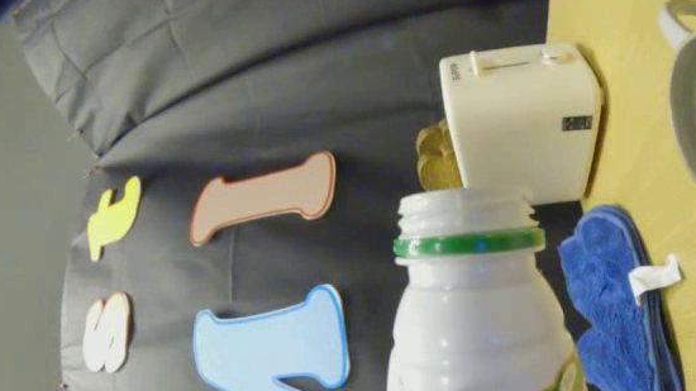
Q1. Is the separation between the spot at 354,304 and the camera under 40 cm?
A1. Nope

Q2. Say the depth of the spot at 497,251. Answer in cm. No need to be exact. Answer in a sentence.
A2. In this image, the depth of the spot at 497,251 is roughly 9 cm.

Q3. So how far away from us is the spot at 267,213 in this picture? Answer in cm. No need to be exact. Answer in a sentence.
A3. Relative to the camera, the spot at 267,213 sits at a depth of 74 cm.

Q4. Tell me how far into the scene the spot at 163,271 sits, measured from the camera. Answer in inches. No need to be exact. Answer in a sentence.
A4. Measured from the camera, the spot at 163,271 is 30 in away.

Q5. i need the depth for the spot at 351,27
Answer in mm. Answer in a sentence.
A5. Seen from the camera, the spot at 351,27 lies at a depth of 754 mm.

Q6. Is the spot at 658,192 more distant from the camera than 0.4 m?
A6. Nope

